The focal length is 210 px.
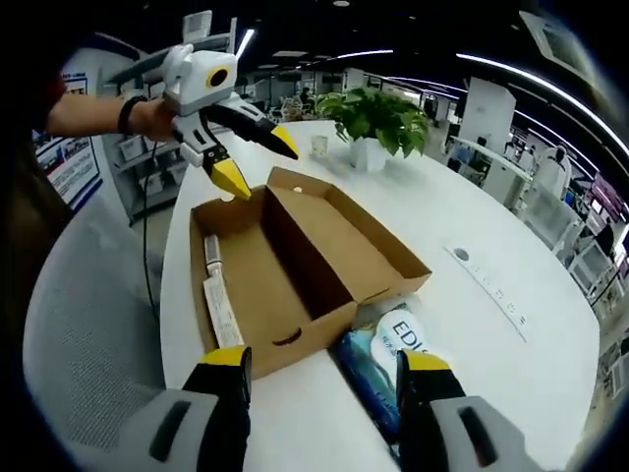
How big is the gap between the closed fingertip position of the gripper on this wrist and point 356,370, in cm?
10.7

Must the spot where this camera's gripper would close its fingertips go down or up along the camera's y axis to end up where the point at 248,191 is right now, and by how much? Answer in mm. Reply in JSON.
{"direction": "up", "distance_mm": 117}

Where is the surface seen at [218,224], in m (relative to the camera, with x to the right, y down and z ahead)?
(-0.205, -0.058, 0.368)

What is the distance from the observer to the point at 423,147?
526mm

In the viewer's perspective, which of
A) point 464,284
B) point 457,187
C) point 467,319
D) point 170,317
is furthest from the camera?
point 457,187

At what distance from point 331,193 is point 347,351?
34.4 cm

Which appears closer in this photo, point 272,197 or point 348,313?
point 348,313

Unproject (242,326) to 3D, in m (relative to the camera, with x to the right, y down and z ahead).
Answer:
(-0.112, 0.100, 0.259)

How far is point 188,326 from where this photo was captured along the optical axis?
0.819ft

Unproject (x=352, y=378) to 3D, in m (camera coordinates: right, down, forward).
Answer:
(0.035, 0.150, 0.217)

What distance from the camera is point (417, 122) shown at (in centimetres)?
50.0

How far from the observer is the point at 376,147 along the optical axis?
1.977ft

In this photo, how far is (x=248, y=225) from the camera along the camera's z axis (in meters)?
0.406

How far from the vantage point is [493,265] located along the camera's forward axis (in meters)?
0.379

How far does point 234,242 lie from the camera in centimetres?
37.9

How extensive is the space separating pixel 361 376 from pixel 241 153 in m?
0.929

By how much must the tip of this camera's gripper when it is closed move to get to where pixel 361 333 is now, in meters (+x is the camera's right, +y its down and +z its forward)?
(0.029, 0.030, 0.081)

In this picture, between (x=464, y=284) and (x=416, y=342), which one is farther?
(x=464, y=284)

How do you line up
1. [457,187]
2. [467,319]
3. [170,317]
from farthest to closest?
[457,187]
[467,319]
[170,317]

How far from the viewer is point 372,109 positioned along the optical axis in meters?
0.498

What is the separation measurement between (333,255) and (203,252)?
0.758 ft

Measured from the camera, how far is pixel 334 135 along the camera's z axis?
3.625 feet

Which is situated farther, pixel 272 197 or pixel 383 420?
pixel 272 197

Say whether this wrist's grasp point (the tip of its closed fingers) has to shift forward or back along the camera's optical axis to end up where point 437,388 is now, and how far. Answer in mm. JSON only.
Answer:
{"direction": "back", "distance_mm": 68}

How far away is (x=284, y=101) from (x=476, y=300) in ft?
20.288

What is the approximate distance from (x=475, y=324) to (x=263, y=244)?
0.412 metres

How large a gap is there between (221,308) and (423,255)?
36.8cm
